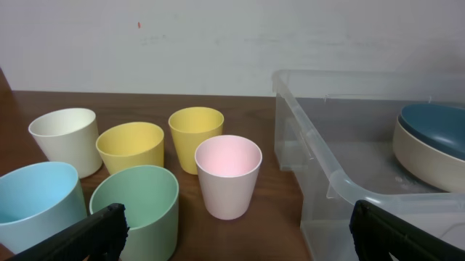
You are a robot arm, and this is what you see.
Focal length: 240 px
- Is the gripper lined up with the pink cup at (228,153) to within 5 cm? Answer yes or no.
- no
- Moving forward 11 cm along where it's aimed, does the hand stay short of the beige bowl at (437,167)? Answer yes or no.
- yes
- Estimate depth: the pink cup at (228,153). (Unit: centimeters)
- ~30.4 cm
- Which is nearer the gripper: the dark blue bowl at (433,122), or the mint cup at (142,188)?
- the mint cup
- Give me the side offset to the beige bowl at (437,167), measured from the fingertips. (Unit: centimeters)
- right: 26.6 cm
